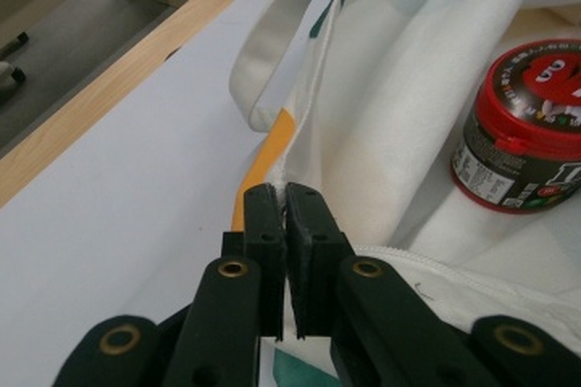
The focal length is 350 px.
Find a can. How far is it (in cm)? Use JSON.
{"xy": [518, 165], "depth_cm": 17.3}
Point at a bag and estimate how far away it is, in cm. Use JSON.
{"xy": [365, 128], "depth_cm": 17.5}
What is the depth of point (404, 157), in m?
0.166
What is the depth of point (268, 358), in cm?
19.9
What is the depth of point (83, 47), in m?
1.602
